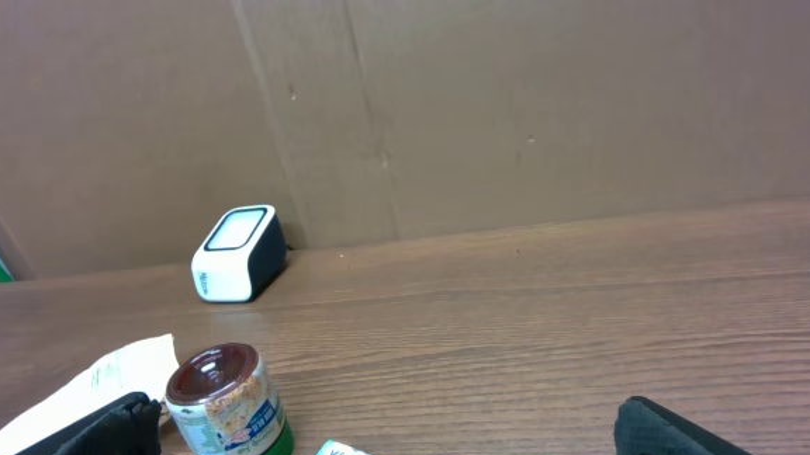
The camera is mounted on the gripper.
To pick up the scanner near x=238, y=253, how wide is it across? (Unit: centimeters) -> Around 11.7 cm
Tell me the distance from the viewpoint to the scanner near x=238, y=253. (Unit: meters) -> Around 0.571 m
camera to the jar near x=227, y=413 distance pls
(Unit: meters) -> Around 0.291 m
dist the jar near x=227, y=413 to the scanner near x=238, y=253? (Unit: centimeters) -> Around 31.1 cm
